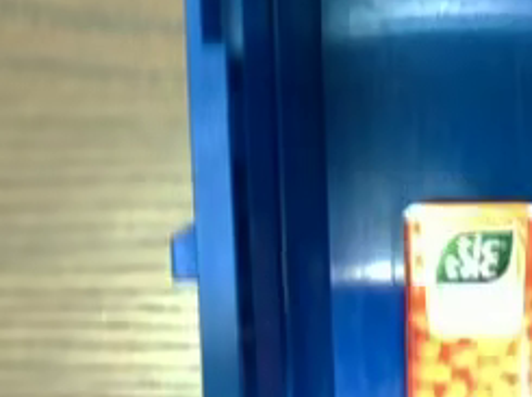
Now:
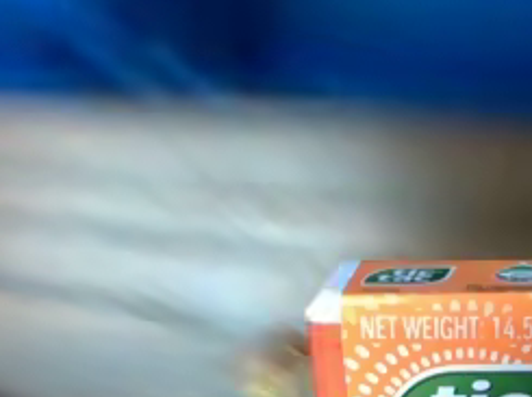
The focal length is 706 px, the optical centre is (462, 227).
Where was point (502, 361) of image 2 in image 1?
moved
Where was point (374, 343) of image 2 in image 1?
moved
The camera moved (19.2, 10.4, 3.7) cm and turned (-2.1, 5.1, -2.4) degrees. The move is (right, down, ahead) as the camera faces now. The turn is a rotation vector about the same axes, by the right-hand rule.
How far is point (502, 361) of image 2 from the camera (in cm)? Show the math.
Same point in image 1: it moved, so can't triangulate
Estimated depth ~ 7.8 cm
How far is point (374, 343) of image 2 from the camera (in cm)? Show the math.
Same point in image 1: it moved, so can't triangulate
Estimated depth ~ 7.9 cm
